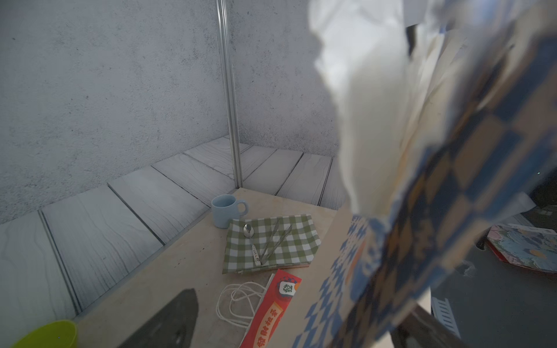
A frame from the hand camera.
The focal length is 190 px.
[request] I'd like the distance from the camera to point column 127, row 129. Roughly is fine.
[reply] From the viewpoint of this photo, point column 127, row 129 is 51 cm away.
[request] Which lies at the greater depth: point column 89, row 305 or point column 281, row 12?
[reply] Of point column 89, row 305 and point column 281, row 12, the more remote from the camera is point column 281, row 12.
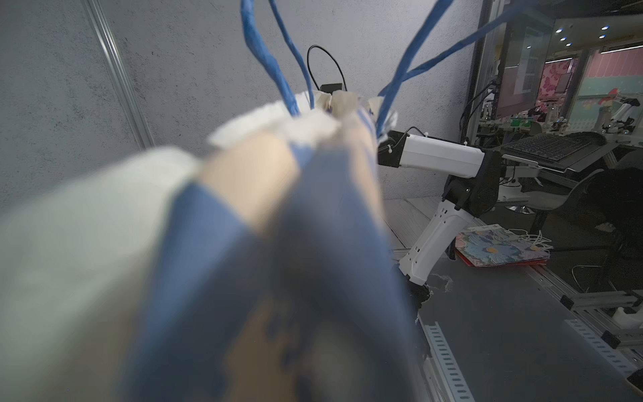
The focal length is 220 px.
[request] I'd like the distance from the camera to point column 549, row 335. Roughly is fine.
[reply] From the viewpoint of this photo, point column 549, row 335 is 56 cm away.
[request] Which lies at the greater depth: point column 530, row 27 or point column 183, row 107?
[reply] Of point column 530, row 27 and point column 183, row 107, the more remote from the camera is point column 183, row 107.
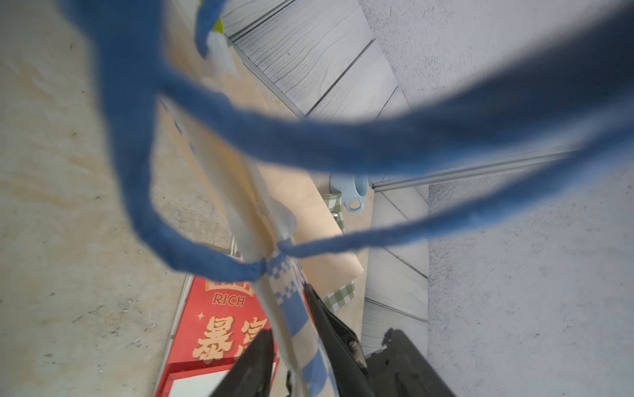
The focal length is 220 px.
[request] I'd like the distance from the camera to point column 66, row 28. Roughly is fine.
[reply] From the viewpoint of this photo, point column 66, row 28 is 27 cm away.
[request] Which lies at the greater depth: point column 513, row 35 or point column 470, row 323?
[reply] Of point column 513, row 35 and point column 470, row 323, the more remote from the camera is point column 470, row 323.
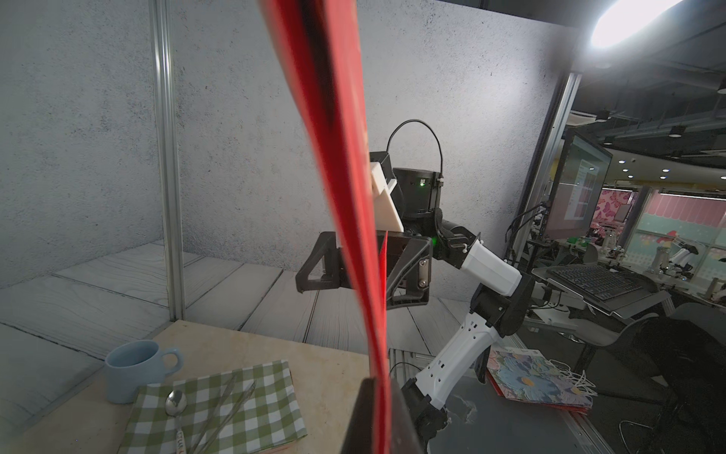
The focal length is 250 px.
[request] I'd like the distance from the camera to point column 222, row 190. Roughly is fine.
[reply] From the viewpoint of this photo, point column 222, row 190 is 74 cm away.
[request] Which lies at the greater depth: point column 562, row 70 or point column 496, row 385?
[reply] Of point column 562, row 70 and point column 496, row 385, the more remote from the camera is point column 496, row 385.
